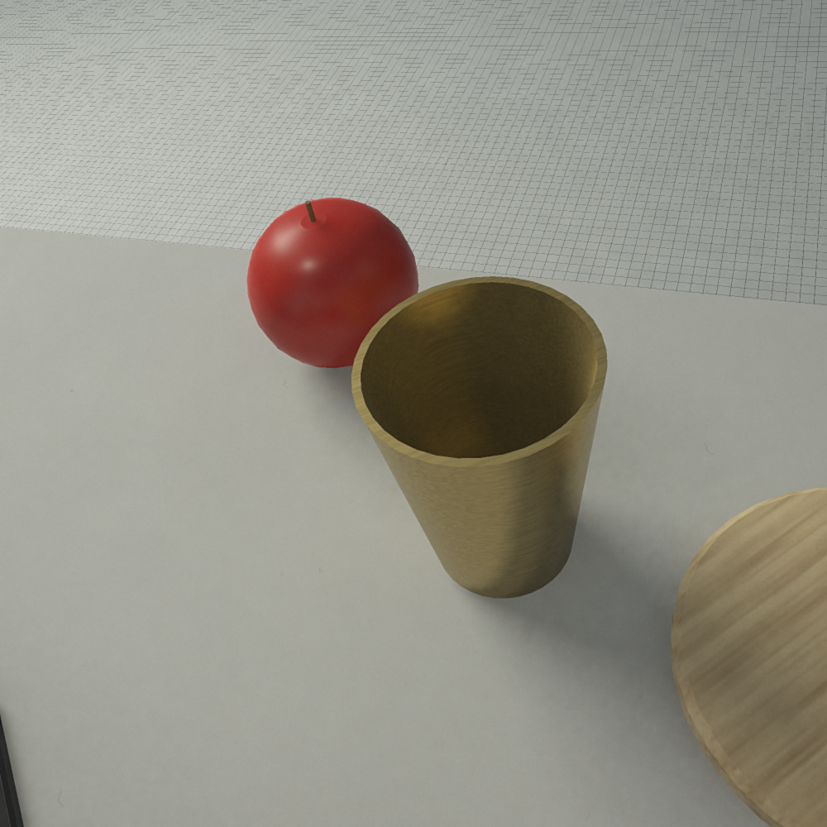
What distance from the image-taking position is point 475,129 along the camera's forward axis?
205.4cm

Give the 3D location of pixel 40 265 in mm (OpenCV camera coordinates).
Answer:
(-236, -93, 520)

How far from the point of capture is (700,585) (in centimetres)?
29.9

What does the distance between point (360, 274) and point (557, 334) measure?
0.376 feet

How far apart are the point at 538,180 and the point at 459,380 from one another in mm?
1670

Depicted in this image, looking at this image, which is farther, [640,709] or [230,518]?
[230,518]

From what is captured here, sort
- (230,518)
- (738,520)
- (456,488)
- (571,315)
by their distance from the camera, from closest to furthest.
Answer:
(456,488), (571,315), (738,520), (230,518)

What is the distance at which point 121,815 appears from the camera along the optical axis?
11.61 inches

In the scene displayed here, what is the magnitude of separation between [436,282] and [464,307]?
0.527ft

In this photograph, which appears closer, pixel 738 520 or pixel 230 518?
pixel 738 520

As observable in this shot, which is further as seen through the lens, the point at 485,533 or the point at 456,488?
the point at 485,533

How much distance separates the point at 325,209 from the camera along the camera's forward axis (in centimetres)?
37.9

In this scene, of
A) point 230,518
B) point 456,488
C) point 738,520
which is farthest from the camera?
point 230,518

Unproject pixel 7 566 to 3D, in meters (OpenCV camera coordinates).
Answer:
(-0.185, 0.069, 0.374)

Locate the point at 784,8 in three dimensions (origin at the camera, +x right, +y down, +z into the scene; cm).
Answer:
(98.1, -107.0, 217.5)

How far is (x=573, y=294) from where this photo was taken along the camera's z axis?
42.5 cm

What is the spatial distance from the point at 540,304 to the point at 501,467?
7.1 cm

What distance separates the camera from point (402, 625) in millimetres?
324

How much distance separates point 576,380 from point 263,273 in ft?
0.532

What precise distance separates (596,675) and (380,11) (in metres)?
2.632

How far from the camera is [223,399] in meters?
0.419

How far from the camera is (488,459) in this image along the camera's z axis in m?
0.236

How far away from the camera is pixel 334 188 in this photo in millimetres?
1993
